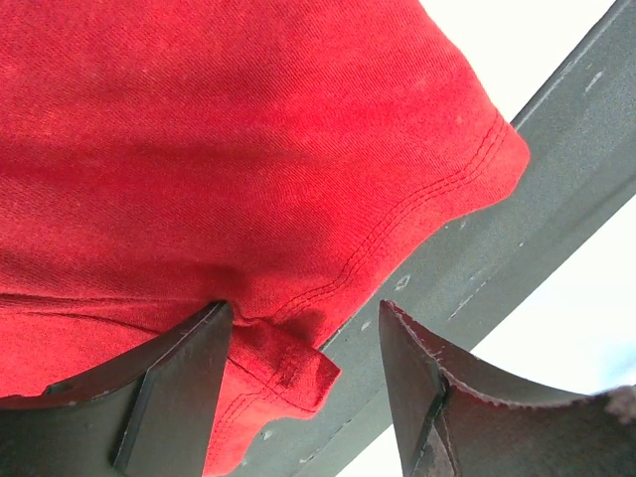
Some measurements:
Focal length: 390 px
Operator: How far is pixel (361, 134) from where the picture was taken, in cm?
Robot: 12.3 cm.
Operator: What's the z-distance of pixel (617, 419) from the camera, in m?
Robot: 0.035 m.
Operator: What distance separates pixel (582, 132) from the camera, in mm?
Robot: 166 mm.
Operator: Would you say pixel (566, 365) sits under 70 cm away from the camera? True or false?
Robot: True.
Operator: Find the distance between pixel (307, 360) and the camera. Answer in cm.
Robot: 16.4 cm.
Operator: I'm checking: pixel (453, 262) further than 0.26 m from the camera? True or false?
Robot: False.
